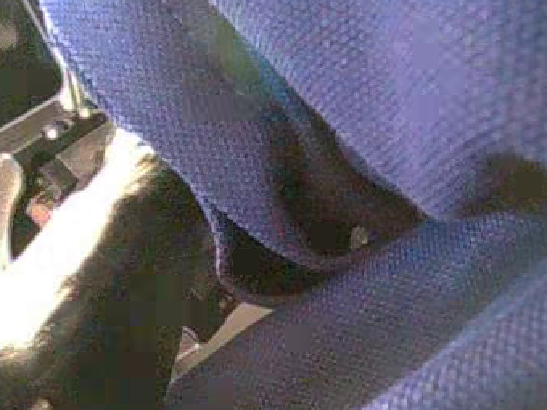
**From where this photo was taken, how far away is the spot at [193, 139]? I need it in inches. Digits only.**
2.9

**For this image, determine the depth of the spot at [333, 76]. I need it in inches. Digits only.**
2.4

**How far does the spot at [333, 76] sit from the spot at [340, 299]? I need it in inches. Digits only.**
1.2

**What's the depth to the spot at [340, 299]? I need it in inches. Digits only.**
3.2

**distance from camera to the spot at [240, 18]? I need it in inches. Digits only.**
2.7

